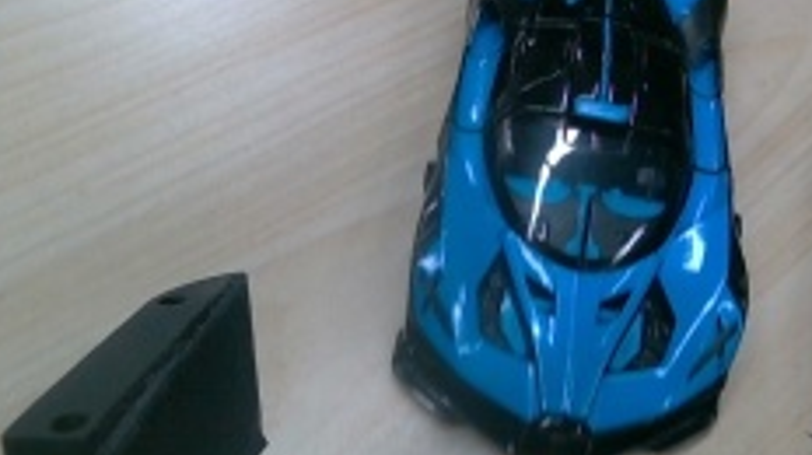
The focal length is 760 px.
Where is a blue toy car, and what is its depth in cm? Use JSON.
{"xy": [568, 337], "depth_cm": 14.6}
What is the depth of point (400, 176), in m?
0.187
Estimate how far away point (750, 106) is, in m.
0.213
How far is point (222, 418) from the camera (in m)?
0.084
